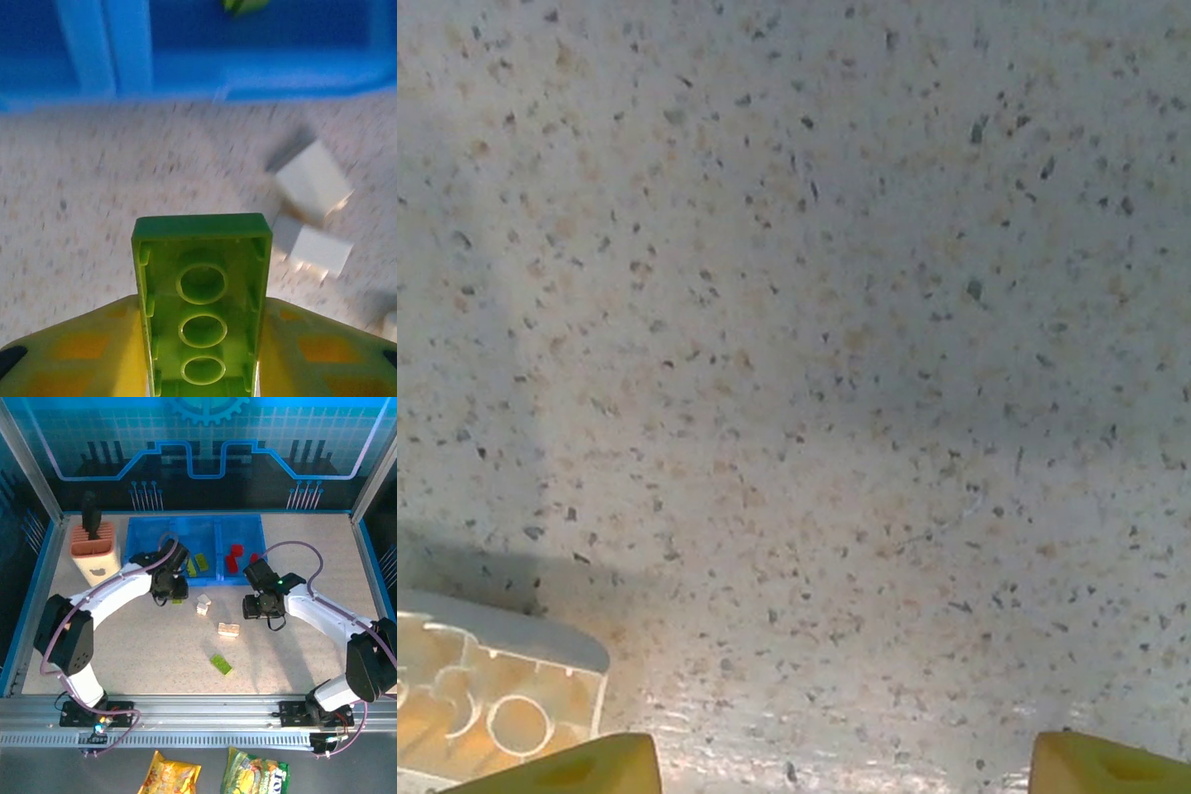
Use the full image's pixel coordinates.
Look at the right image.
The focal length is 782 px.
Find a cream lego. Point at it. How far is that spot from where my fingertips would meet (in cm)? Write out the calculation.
Where the fingertips would meet: pixel (842, 775), depth ~ 9.3 cm
Cream lego: pixel (454, 683), depth ~ 15.9 cm
Forward = object depth - fingertip depth = 15.9 - 9.3 = 6.6 cm
Right of the fingertips ~ -7.9 cm
Down from the fingertips ~ 0.6 cm
Distance = sqrt(forward**2 + right**2 + down**2) = sqrt(6.6**2 + (-7.9)**2 + 0.6**2) = 10.3 cm
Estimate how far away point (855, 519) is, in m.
0.171
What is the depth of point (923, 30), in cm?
15.6
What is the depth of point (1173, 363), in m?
0.163
